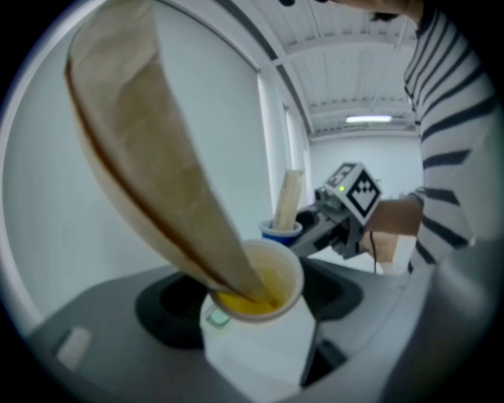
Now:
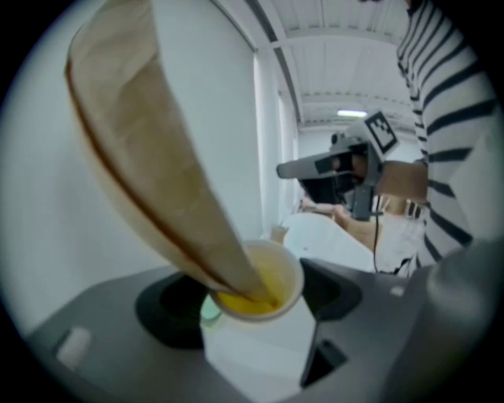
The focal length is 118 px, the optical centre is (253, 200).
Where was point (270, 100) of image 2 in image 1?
[276, 119]
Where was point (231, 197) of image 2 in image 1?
[242, 216]
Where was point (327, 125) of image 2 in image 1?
[337, 133]
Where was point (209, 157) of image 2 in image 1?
[222, 183]
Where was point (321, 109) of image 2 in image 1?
[330, 117]
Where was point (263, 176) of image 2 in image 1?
[273, 193]
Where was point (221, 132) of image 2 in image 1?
[231, 159]
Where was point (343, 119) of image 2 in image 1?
[353, 125]
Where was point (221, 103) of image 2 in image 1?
[230, 132]
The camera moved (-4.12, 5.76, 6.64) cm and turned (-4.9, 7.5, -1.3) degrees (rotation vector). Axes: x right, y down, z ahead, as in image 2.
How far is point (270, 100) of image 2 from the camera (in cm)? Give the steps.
In image 1: (276, 119)
Lens distortion: too large to triangulate
Depth ~ 89.2 cm
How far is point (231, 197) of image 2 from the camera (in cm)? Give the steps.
In image 1: (242, 216)
Lens distortion: small
Without the rotation = (242, 216) rotated by (4.9, -7.5, 1.3) degrees = (226, 206)
Parallax in y = 206 - 197 = 9 px, too small to triangulate
Depth ~ 69.6 cm
